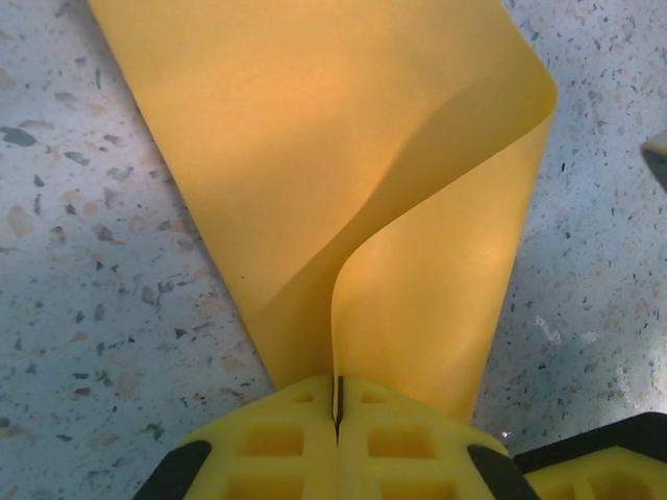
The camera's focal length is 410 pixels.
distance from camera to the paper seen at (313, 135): 8.9 centimetres
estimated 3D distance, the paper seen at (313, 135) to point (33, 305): 6.3 centimetres
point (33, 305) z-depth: 7.3 centimetres
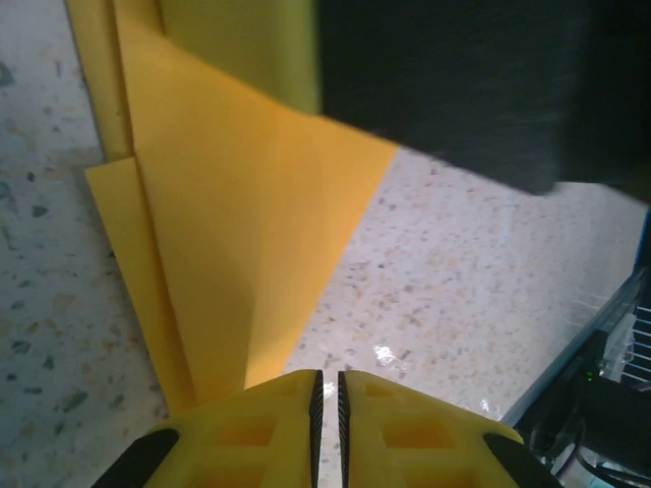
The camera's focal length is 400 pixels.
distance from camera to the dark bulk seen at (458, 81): 4.9 centimetres
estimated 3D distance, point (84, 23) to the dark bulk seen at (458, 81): 6.1 centimetres
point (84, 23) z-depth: 6.5 centimetres
